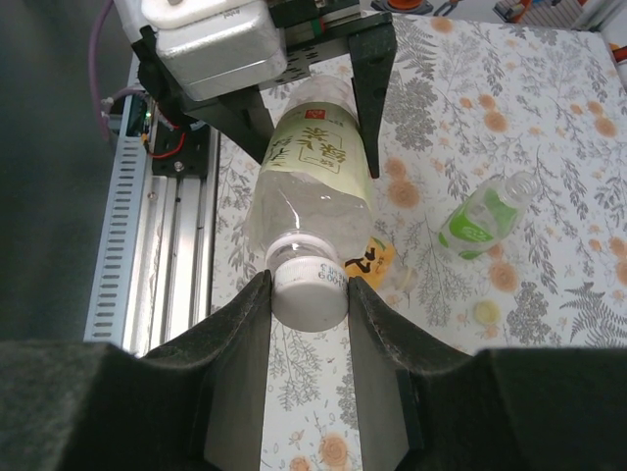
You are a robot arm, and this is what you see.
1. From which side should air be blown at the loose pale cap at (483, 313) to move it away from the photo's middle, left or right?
Left
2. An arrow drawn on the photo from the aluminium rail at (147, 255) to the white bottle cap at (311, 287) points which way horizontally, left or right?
Right
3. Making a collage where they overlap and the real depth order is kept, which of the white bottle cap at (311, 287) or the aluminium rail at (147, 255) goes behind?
The aluminium rail
